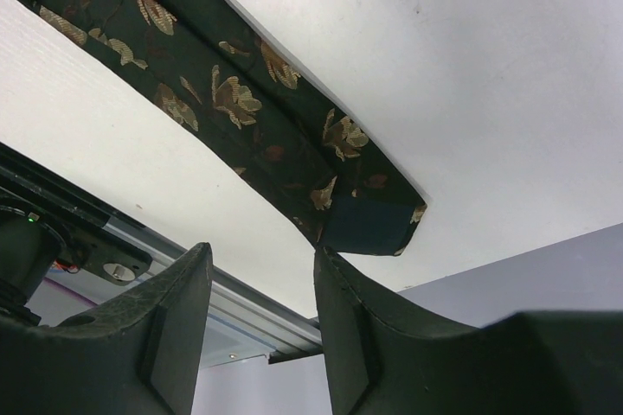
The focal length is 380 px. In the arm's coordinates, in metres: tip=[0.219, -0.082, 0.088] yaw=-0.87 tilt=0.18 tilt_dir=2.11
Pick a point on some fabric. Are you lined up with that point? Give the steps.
Fabric: pixel (178, 47)
Where the gripper would land: (286, 143)
Gap right in the image ~ -0.051 m
Gap up in the image ~ 0.047 m
Image right, in the arm's axes = (cos(yaw), sin(yaw)) = (cos(-0.87), sin(-0.87)) = (0.645, -0.764)
Image up, in the arm's axes = (-sin(yaw), cos(yaw)) = (0.764, 0.645)
Move = gap right * image right + gap up * image up = -0.051 * (0.645, -0.764) + 0.047 * (0.764, 0.645) = (0.003, 0.069) m
New position = tip + move = (0.219, -0.082) + (0.003, 0.069) = (0.222, -0.013) m
Distance to move = sqrt(0.003**2 + 0.069**2) = 0.069 m
Lined up (within 0.02 m)? 0.069 >= 0.02, so no
